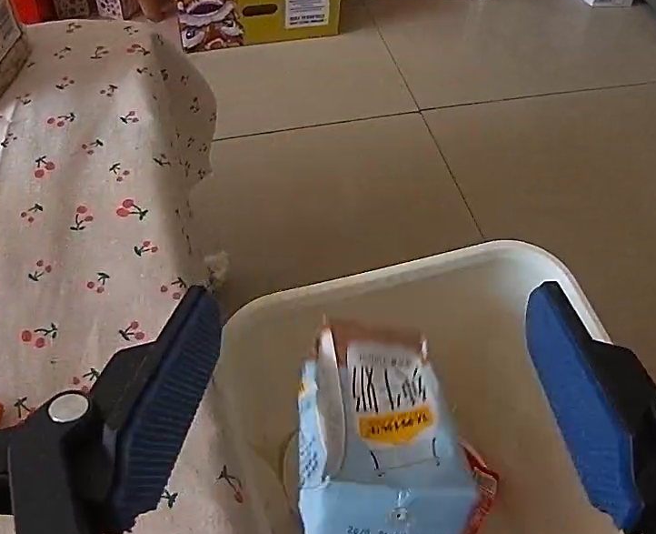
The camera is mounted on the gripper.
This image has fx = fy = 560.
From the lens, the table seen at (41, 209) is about 28.8cm away.
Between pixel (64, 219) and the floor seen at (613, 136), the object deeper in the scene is the floor seen at (613, 136).
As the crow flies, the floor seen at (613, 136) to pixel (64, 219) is 80.1cm.
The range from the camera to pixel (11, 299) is 25.6cm.
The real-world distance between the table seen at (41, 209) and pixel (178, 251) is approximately 8.7cm.
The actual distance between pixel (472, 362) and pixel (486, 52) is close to 66.1cm.
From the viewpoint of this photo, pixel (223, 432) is 23.6cm away.
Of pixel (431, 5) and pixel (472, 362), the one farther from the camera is pixel (431, 5).
